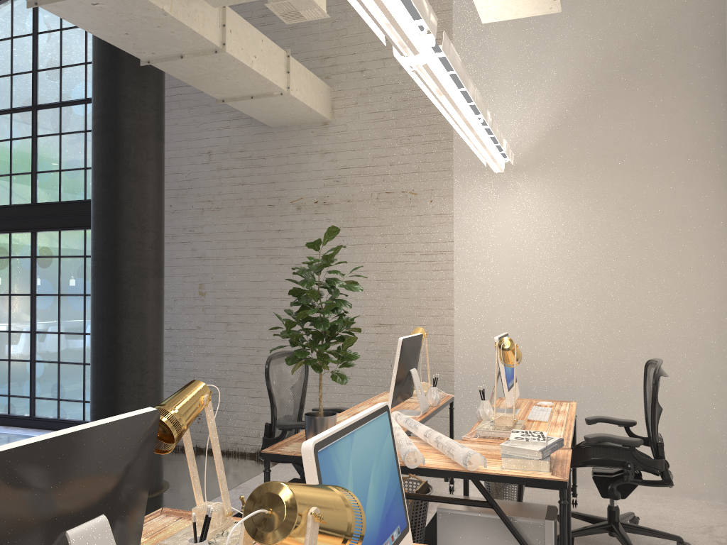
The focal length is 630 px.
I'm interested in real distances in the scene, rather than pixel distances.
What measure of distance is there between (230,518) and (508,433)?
171cm

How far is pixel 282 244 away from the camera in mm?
5689

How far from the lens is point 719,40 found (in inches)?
178

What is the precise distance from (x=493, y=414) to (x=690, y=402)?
6.18ft

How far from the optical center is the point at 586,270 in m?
4.81

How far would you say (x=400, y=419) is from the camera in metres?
3.46

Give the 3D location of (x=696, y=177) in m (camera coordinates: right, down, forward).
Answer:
(2.41, -0.76, 4.56)

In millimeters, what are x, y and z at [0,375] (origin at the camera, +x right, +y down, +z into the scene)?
(-4185, 1078, 7255)

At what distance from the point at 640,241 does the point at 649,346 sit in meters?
0.78

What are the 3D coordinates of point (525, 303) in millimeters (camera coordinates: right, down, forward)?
(1276, 166, 4952)

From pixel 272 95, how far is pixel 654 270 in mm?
3126

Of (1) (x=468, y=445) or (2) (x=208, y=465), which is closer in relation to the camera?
(1) (x=468, y=445)

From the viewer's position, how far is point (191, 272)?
19.7 feet

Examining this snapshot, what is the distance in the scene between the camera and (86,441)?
1328mm

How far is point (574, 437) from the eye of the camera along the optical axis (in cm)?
427

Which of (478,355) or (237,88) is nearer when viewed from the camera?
(237,88)

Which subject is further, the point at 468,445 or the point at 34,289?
the point at 34,289

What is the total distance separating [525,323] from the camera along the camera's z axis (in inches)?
195

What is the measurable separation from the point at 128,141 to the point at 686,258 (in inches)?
164

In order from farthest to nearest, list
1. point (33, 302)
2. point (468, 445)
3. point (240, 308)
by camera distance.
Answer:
point (33, 302), point (240, 308), point (468, 445)

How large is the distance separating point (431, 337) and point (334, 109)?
2.17 meters

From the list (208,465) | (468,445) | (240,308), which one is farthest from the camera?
(240,308)

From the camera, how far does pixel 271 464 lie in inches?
216
